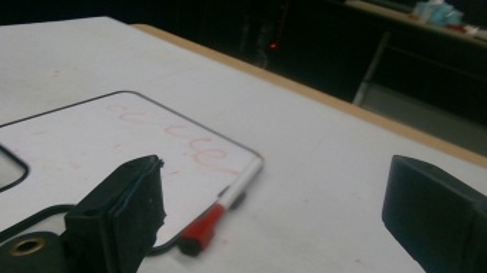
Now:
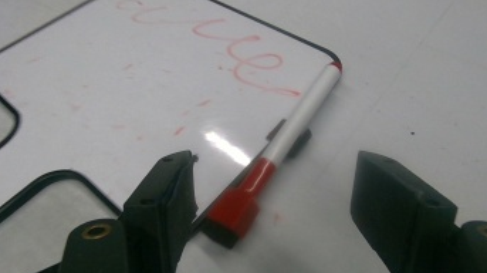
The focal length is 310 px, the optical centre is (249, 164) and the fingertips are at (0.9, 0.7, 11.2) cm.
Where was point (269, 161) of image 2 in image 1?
[222, 206]
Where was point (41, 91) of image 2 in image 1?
[48, 153]
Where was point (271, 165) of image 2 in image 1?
[223, 209]
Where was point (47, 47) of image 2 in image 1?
[51, 126]
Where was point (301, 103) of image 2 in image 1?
[240, 177]
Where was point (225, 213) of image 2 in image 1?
[194, 231]
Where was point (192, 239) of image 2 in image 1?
[167, 252]
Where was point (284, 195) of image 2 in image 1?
[229, 230]
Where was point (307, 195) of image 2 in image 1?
[244, 230]
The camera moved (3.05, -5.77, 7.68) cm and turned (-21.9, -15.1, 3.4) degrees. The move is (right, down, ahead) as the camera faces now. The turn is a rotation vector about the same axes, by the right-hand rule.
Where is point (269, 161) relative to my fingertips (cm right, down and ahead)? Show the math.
Same point in image 1: (222, 206)
Lens distortion: small
Without the rotation = (222, 206) rotated by (21.9, 15.1, -3.4) degrees = (305, 84)
Shift in y = 84 - 161 = -77 px
Pixels from centre = 84 - 164 = -80 px
Depth = (focal length * move down - pixels from centre * move ahead) / shift = (310 * (-5.77) - (-80) * 7.68) / (-77) = (-1788.7 - (-614.4)) / (-77) = -1174.3 / (-77) = 15.3 cm
Right of the camera = (x - centre x) * depth / focal length = (269 - 249) * 15.3 / 310 = 1.0 cm
Down from the camera = (y - centre y) * depth / focal length = (161 - 164) * 15.3 / 310 = -0.1 cm
From the fingertips = (right, down, depth) - fingertips = (1.0, -0.1, 15.3) - (0.9, 0.7, 11.2) = (0.1, -0.8, 4.1) cm
Between the fingers? no
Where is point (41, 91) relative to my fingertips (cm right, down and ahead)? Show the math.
Same point in image 1: (48, 153)
Lens distortion: small
Without the rotation = (48, 153) rotated by (21.9, 15.1, -3.4) degrees = (135, 45)
Shift in x = 135 - 41 = 94 px
Pixels from centre = 135 - 249 = -114 px
Depth = (focal length * move right - pixels from centre * move ahead) / shift = (310 * 3.05 - (-114) * 7.68) / 94 = (945.5 - (-875.52)) / 94 = 1821.02 / 94 = 19.4 cm
Right of the camera = (x - centre x) * depth / focal length = (41 - 249) * 19.4 / 310 = -13.0 cm
Down from the camera = (y - centre y) * depth / focal length = (91 - 164) * 19.4 / 310 = -4.6 cm
From the fingertips = (right, down, depth) - fingertips = (-13.0, -4.6, 19.4) - (0.9, 0.7, 11.2) = (-13.9, -5.3, 8.2) cm
Between the fingers? no
